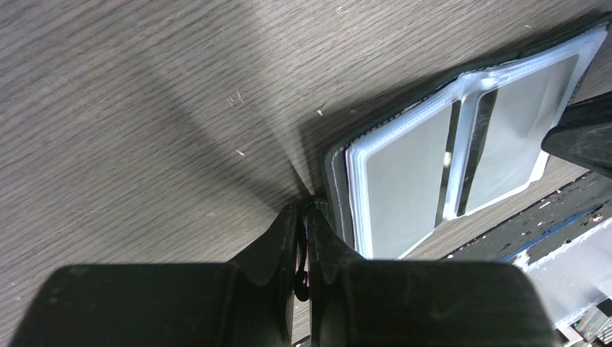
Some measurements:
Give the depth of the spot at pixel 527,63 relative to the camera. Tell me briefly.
Maybe 13.4 cm.
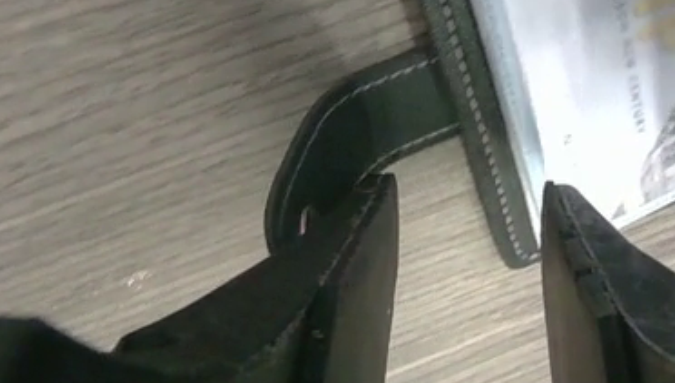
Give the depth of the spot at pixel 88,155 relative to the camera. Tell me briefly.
Maybe 14.9 cm.
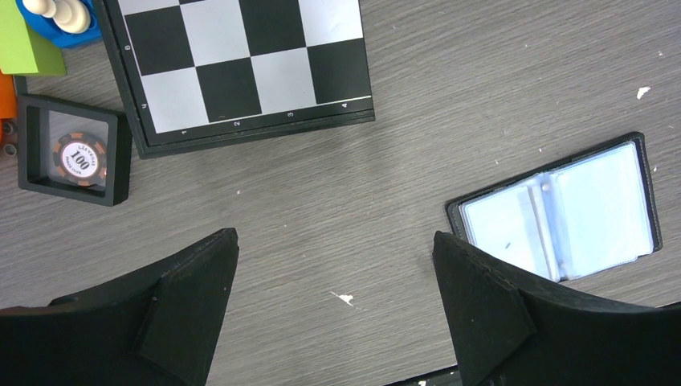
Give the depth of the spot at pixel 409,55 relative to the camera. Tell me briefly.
Maybe 25.1 cm.
